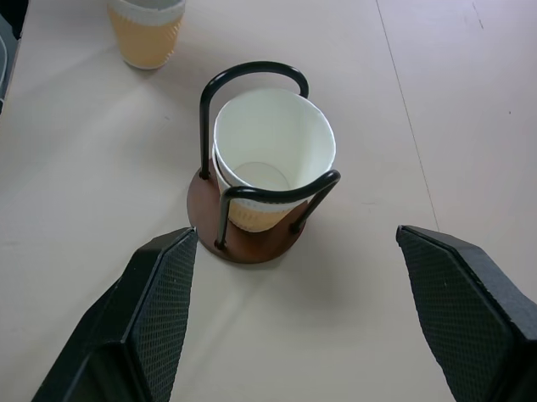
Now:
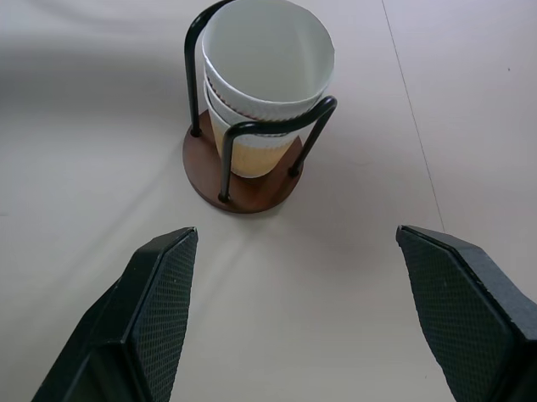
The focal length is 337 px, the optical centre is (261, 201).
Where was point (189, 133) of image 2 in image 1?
[197, 175]
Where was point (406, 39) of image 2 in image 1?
[415, 98]
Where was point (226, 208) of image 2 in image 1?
[225, 257]
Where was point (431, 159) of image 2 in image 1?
[435, 219]
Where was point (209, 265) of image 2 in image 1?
[205, 314]
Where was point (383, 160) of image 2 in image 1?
[387, 217]
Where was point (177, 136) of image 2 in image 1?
[185, 180]
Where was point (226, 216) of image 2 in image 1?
[226, 265]
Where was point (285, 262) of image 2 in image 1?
[282, 316]
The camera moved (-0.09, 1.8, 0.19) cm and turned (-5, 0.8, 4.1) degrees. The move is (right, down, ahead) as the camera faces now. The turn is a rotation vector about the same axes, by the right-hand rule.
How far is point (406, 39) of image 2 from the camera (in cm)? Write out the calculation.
In image 1: (415, 98)
Lens distortion: small
Corrected for the turn = (415, 98) rotated by (5, -0.8, -4.1) degrees = (405, 55)
Disparity in y = 55 - 39 = 16 px
Pixels from centre = 55 - 201 = -146 px
Depth = (focal length · move down - pixels from centre · move ahead) / disparity = (337 · 1.8 - (-146) · 0.19) / 16 = (606.6 - (-27.74)) / 16 = 634.34 / 16 = 39.6 cm
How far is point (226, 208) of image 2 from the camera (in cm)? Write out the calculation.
In image 1: (225, 257)
Lens distortion: small
Corrected for the turn = (225, 257) rotated by (5, -0.8, -4.1) degrees = (224, 230)
Disparity in y = 230 - 208 = 22 px
Pixels from centre = 230 - 201 = 29 px
Depth = (focal length · move down - pixels from centre · move ahead) / disparity = (337 · 1.8 - 29 · 0.19) / 22 = (606.6 - 5.51) / 22 = 601.09 / 22 = 27.3 cm
